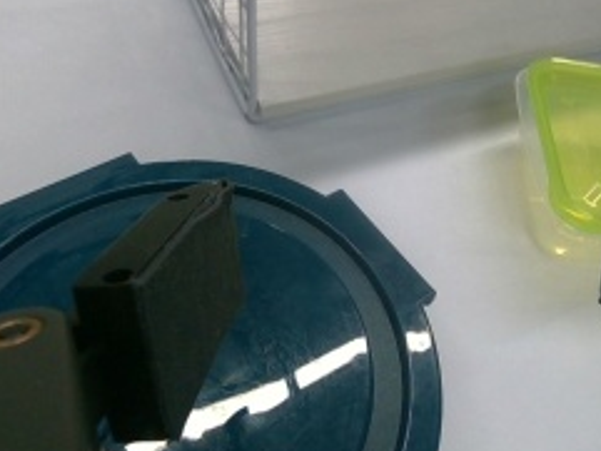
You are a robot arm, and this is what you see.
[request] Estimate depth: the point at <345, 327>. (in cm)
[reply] approximately 17.2 centimetres
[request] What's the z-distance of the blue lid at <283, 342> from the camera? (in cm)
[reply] approximately 17.1 centimetres
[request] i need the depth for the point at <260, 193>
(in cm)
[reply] approximately 19.0 centimetres
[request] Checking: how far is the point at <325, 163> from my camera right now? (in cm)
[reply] approximately 28.6 centimetres
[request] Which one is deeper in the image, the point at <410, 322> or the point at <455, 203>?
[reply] the point at <455, 203>
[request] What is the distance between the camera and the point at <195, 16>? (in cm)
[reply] approximately 34.6 centimetres
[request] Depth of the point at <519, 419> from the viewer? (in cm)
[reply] approximately 21.3 centimetres
